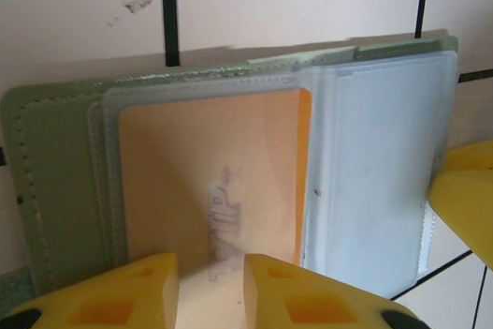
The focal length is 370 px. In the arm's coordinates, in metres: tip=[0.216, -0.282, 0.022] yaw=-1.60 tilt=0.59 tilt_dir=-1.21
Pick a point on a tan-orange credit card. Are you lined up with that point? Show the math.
Tan-orange credit card: at (214, 168)
Spot straight below the gripper: (197, 256)
Gap right in the image ≈ 0.005 m
Gap up in the image ≈ 0.024 m
Image right, in the arm's axes = (cos(yaw), sin(yaw)) = (cos(-1.60), sin(-1.60)) = (-0.029, -1.000)
Image up, in the arm's axes = (-sin(yaw), cos(yaw)) = (1.000, -0.029)
Move = gap right × image right + gap up × image up = 0.005 × (-0.029, -1.000) + 0.024 × (1.000, -0.029) = (0.024, -0.006) m
New position = tip + move = (0.216, -0.282) + (0.024, -0.006) = (0.240, -0.288) m
Distance to move = √(0.024² + (-0.006)²) = 0.025 m
Lined up (within 0.02 m)? 0.025 ≥ 0.02, so no
